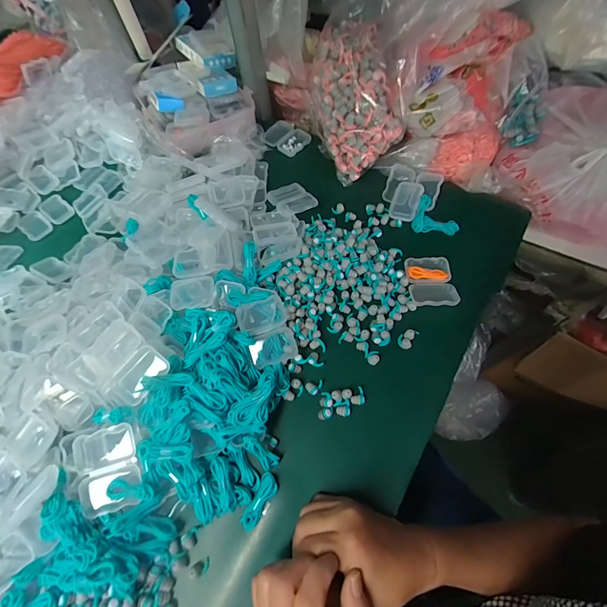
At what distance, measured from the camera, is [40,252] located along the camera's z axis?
0.501m

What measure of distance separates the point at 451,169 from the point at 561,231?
0.623ft

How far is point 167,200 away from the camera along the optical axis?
453 millimetres

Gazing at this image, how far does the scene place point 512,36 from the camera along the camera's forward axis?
1.447 feet

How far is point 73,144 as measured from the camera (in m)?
0.562

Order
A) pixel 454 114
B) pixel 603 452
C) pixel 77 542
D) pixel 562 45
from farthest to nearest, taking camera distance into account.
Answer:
pixel 603 452
pixel 562 45
pixel 454 114
pixel 77 542

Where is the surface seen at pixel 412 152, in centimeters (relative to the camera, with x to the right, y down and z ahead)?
(17.2, -23.7, 51.9)

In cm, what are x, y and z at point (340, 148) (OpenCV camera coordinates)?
(5.6, -23.5, 50.1)

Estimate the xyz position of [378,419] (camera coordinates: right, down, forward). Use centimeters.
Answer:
(8.1, 12.4, 35.6)

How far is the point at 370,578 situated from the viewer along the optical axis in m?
0.254

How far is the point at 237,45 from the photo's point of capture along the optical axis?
0.502m

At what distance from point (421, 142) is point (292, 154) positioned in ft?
0.672

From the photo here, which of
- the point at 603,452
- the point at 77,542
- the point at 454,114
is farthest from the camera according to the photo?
the point at 603,452

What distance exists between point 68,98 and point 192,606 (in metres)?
0.756

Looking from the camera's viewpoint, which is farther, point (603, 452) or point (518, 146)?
point (603, 452)

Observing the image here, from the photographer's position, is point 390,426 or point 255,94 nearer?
point 390,426

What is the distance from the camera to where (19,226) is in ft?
1.690

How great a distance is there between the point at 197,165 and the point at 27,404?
13.79 inches

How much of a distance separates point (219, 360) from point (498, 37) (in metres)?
0.526

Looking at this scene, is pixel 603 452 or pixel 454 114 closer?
pixel 454 114

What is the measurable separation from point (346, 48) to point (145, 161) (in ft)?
1.168

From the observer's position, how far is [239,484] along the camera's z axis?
1.100ft

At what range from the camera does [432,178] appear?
1.564 ft
